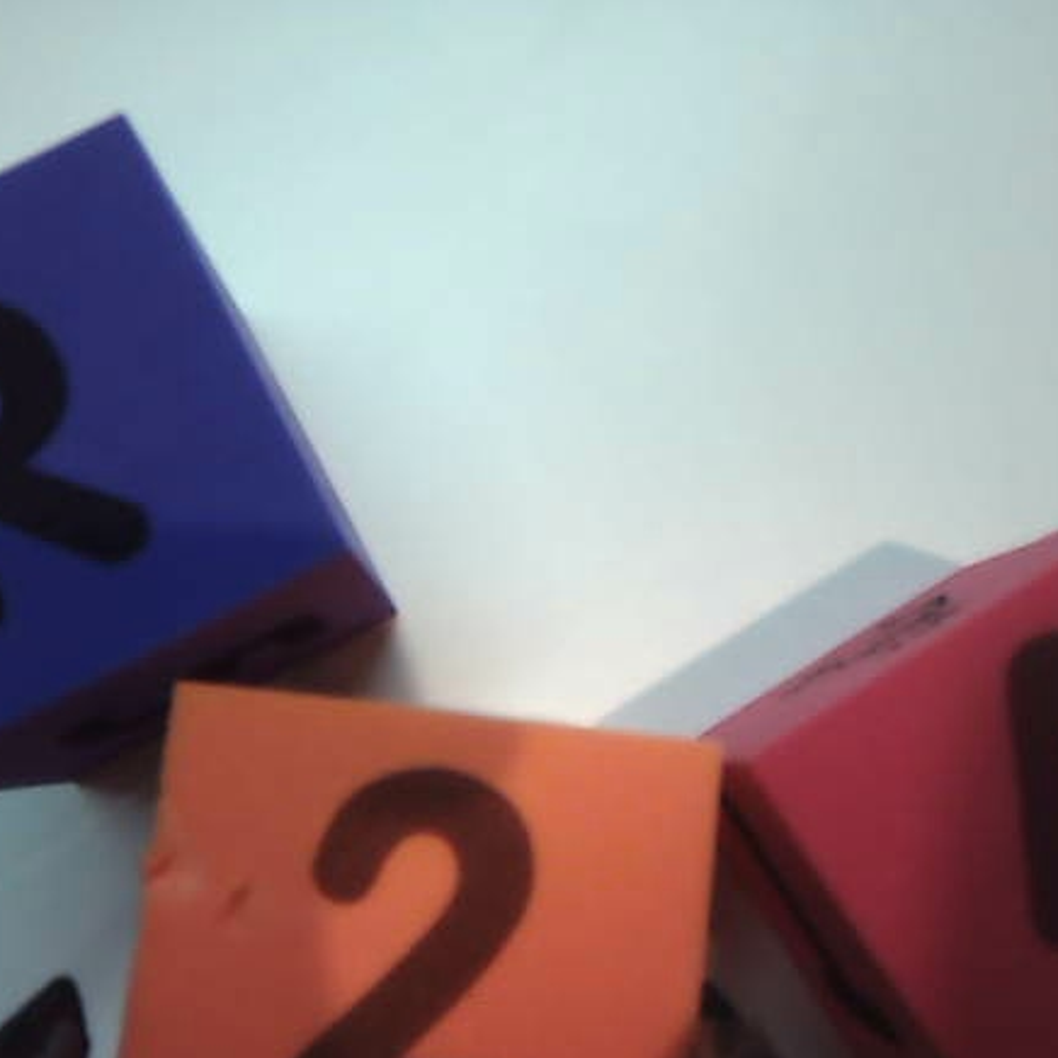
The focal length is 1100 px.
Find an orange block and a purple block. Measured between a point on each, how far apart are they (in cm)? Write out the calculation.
Orange block: pixel (423, 942), depth ≈ 9.7 cm
Purple block: pixel (35, 496), depth ≈ 10.4 cm
Difference in the image plane ≈ 5.4 cm
Depth difference = 10.4 - 9.7 = 0.7 cm
Total distance = √(difference in the image plane² + depth difference²) = √(5.4² + 0.7²) = 5.4 cm
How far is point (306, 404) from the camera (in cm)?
15.7
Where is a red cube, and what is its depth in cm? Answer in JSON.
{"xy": [988, 799], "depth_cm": 10.0}
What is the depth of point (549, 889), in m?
0.10
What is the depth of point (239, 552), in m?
0.10
